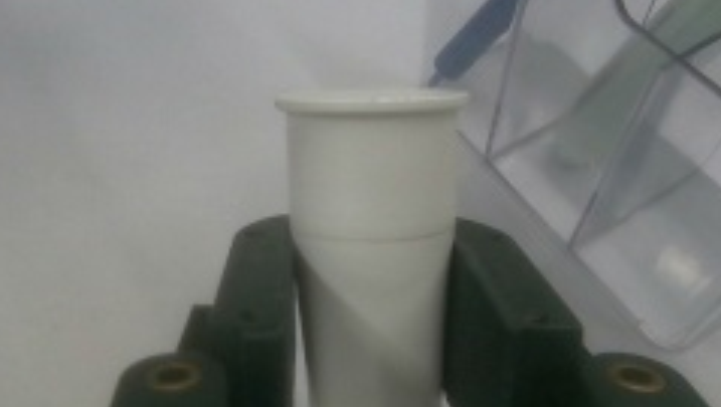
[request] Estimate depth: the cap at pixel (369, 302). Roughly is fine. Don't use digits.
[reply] Nine centimetres.
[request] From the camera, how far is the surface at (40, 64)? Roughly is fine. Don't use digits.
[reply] Twenty-six centimetres.
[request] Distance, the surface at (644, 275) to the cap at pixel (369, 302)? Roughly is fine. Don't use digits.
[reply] Fifteen centimetres.
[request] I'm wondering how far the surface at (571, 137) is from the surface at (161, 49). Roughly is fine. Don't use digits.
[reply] Seventeen centimetres.
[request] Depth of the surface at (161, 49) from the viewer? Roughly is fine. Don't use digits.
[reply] Twenty-six centimetres.
